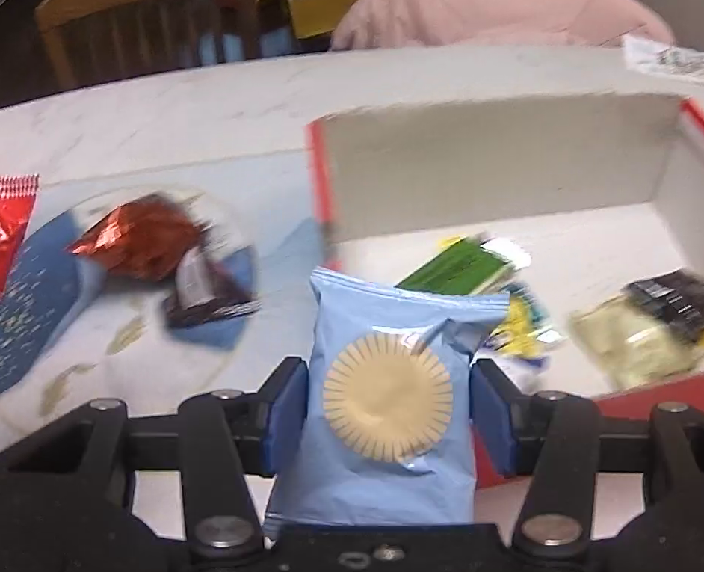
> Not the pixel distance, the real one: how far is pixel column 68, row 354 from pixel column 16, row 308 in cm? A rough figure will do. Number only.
8
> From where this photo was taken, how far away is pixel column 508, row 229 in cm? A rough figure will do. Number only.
42
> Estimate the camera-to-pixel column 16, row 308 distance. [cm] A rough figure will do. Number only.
40
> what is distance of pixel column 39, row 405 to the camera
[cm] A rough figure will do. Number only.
34
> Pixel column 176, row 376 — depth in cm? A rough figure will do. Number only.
35
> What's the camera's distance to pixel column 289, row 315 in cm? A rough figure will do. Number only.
38
